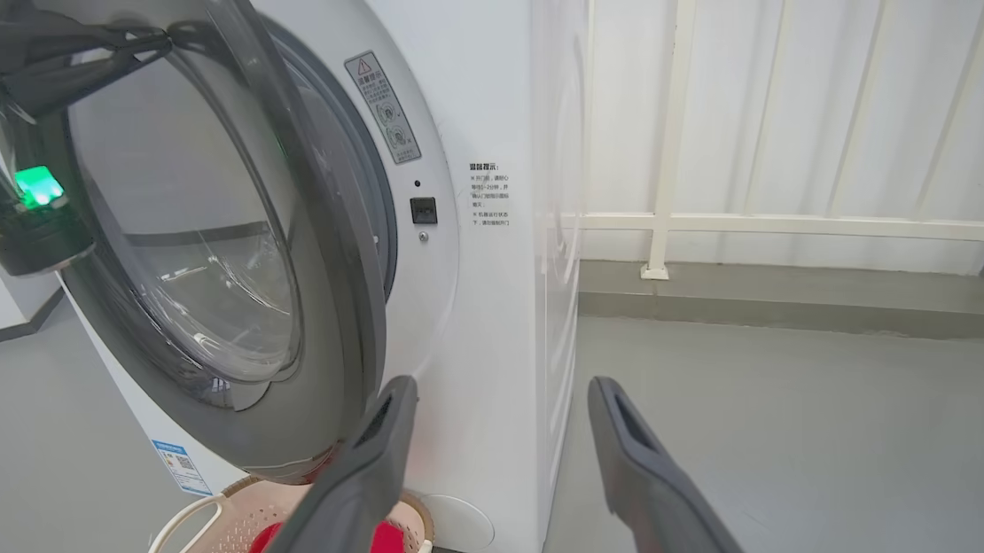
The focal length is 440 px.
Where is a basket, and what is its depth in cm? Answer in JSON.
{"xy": [258, 502], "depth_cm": 54.4}
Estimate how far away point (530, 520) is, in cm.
47.6
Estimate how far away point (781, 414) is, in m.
0.772
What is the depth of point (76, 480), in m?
0.761
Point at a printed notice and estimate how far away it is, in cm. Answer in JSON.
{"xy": [490, 196], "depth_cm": 32.2}
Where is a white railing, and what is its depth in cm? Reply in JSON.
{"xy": [782, 224], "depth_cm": 101.5}
